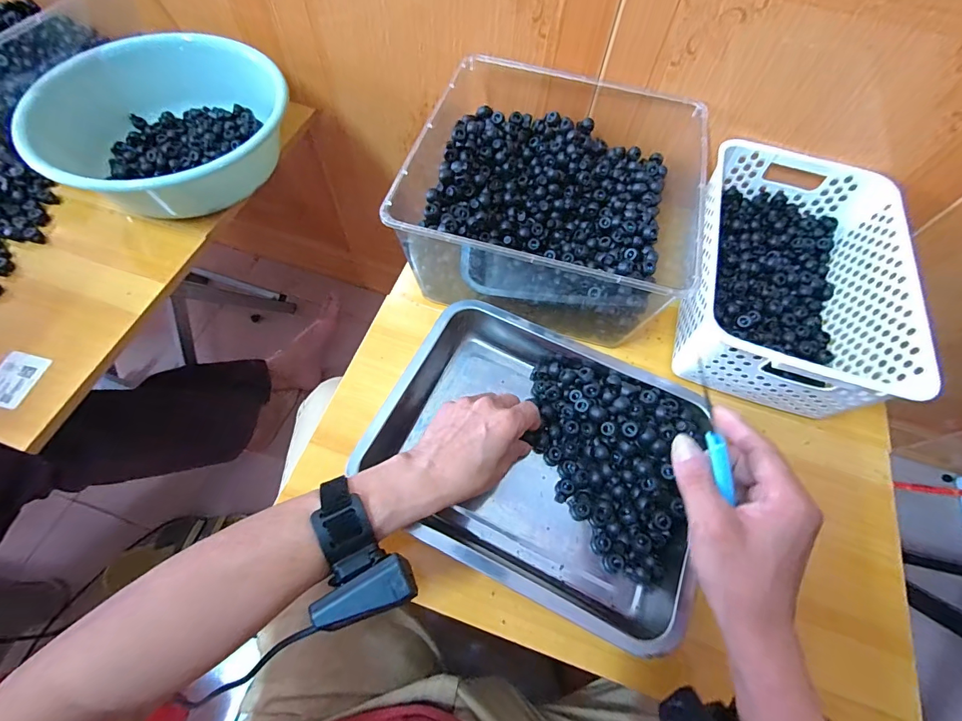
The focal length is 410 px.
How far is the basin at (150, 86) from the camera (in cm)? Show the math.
Edge pixels: (10, 126), (281, 125)
Real size ≈ 35.9 cm
Apparent size = √((281 − 10)² + (126 − 125)²) = 271 px
Depth = focal length × real size / apparent size = 410 × 35.9 / 271 = 54.3 cm
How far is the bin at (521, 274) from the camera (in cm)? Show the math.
Edge pixels: (387, 191), (699, 260)
Real size ≈ 38.4 cm
Apparent size = √((699 − 387)² + (260 − 191)²) = 320 px
Depth = focal length × real size / apparent size = 410 × 38.4 / 320 = 49.2 cm
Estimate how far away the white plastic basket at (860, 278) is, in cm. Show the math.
Edge pixels: (806, 154), (806, 416)
Real size ≈ 30.1 cm
Apparent size = 416 − 154 = 262 px
Depth = focal length × real size / apparent size = 410 × 30.1 / 262 = 47.1 cm
